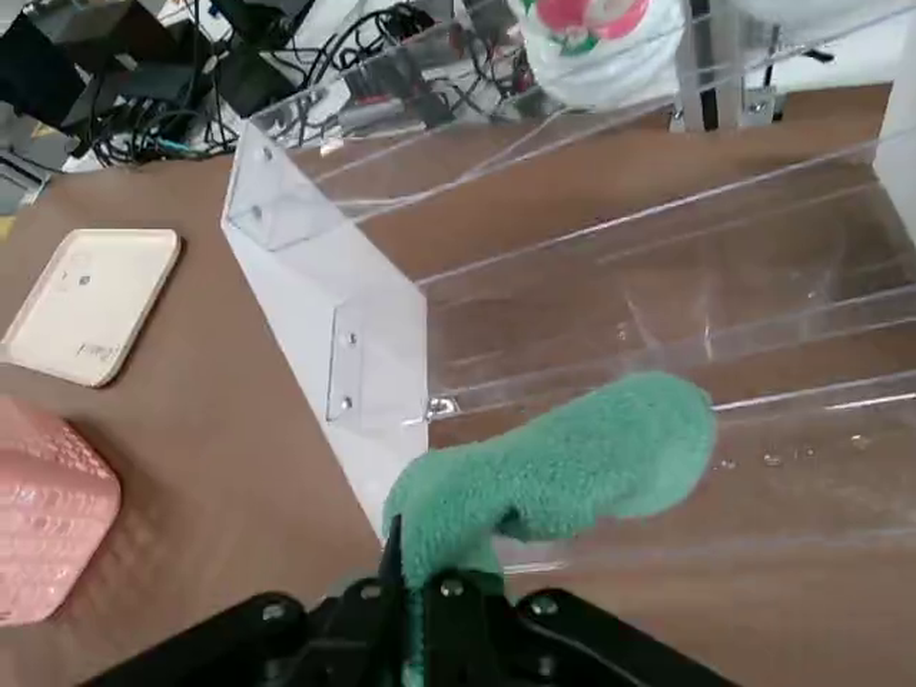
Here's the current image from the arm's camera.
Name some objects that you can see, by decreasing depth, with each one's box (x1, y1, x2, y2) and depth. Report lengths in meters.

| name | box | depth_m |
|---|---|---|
| black power adapter | [215, 44, 296, 117] | 0.774 |
| beige plastic tray | [3, 229, 180, 386] | 0.737 |
| black cable bundle | [303, 3, 435, 87] | 0.615 |
| pink plastic basket | [0, 396, 120, 625] | 0.493 |
| black cable bundle | [431, 29, 528, 122] | 0.259 |
| white plastic bag | [508, 0, 684, 110] | 0.221 |

